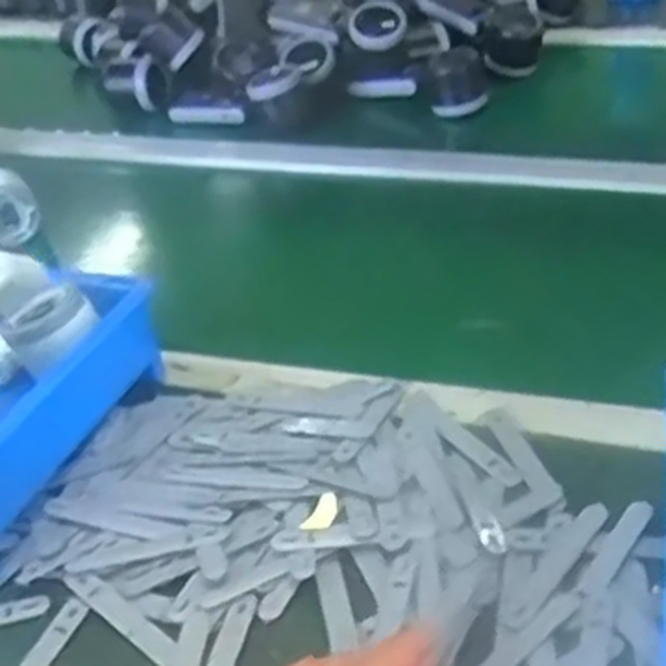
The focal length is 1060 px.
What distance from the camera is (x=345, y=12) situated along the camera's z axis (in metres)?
1.108

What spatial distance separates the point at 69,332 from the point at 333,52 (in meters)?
0.529

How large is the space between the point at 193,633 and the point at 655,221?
610 millimetres

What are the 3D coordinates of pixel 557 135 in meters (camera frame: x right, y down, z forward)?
(0.293, -0.256, 1.372)

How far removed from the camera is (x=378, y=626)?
1.777 feet

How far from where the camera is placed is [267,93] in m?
1.065

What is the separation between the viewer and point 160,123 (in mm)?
1182

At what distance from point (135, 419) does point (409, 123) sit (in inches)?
20.93

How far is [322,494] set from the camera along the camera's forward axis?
611mm

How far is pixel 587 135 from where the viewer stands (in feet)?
4.476

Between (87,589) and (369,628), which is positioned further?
(87,589)

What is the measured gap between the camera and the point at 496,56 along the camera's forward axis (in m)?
1.134

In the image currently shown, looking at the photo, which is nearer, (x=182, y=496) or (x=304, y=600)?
(x=304, y=600)

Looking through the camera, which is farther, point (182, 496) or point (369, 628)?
point (182, 496)

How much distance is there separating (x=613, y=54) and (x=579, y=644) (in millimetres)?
915

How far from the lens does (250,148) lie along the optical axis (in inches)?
42.29

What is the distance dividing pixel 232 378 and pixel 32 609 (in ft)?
0.725

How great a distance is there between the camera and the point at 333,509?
1.990 ft

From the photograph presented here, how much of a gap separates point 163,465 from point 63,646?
0.132m

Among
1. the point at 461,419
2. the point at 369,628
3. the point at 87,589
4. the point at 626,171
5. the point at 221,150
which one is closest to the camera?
the point at 369,628

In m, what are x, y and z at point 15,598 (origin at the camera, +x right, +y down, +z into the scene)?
(-0.179, 0.151, 0.606)

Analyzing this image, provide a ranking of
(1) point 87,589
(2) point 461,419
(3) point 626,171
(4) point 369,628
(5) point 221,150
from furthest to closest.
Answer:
(5) point 221,150
(3) point 626,171
(2) point 461,419
(1) point 87,589
(4) point 369,628

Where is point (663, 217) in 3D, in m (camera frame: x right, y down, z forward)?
(0.304, -0.106, 0.956)
